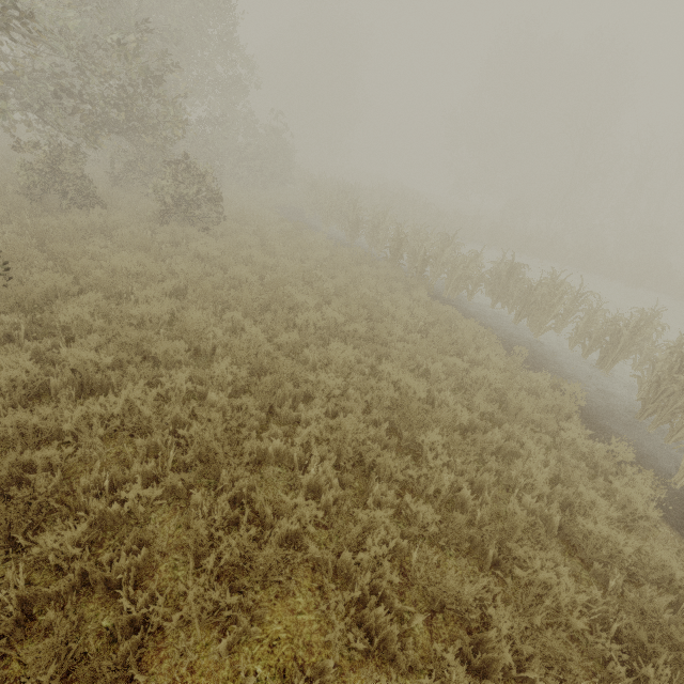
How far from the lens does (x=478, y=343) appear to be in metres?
8.74

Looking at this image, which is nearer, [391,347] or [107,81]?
[391,347]

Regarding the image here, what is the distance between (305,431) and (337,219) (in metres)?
15.4

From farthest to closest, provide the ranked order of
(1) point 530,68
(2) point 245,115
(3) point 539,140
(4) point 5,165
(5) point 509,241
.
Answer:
(3) point 539,140 → (1) point 530,68 → (5) point 509,241 → (2) point 245,115 → (4) point 5,165

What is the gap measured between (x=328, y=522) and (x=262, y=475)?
1.04 metres

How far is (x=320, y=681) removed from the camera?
9.18 ft

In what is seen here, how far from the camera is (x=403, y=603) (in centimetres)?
351

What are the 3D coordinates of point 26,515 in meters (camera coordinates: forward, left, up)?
(3.17, 2.93, -1.61)

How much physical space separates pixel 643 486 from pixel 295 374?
5.53 metres

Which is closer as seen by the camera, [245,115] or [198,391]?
[198,391]

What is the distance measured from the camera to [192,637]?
279 cm

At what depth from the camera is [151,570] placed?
10.8 ft

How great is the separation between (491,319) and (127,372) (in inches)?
413

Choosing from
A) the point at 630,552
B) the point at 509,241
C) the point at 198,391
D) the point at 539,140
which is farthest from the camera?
the point at 539,140

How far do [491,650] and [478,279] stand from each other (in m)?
11.0

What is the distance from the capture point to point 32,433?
3947 millimetres

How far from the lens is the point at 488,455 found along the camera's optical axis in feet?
17.9

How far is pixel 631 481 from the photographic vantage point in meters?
5.12

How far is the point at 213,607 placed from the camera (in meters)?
2.90

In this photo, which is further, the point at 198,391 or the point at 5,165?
the point at 5,165

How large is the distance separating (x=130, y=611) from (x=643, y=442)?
9048 mm

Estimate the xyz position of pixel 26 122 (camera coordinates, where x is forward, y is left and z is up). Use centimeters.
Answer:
(1044, 964, 670)
